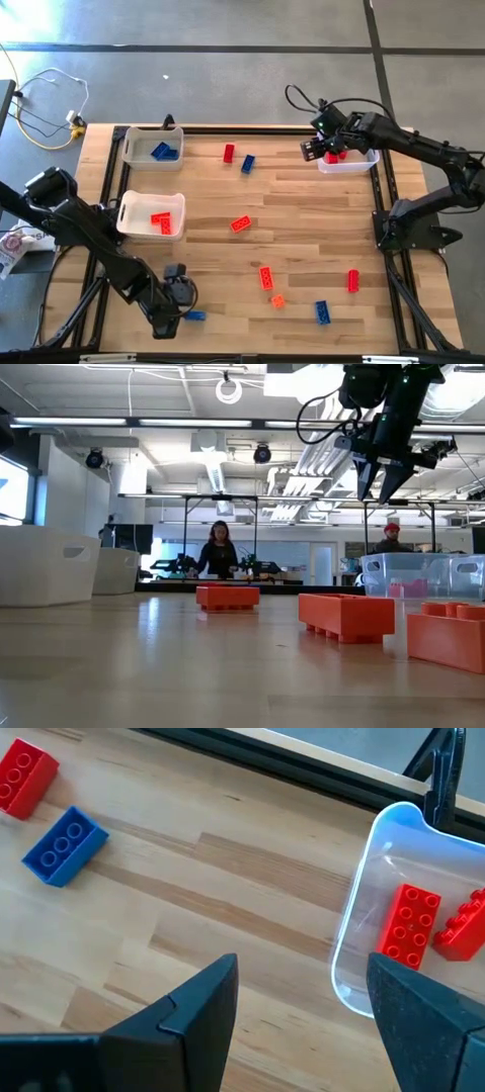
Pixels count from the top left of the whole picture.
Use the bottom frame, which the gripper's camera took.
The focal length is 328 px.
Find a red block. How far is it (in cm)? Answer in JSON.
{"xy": [17, 777], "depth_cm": 29.3}
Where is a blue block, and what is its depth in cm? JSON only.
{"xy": [65, 846], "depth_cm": 28.4}
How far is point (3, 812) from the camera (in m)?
0.308
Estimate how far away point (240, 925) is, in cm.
28.9
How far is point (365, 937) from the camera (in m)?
0.285
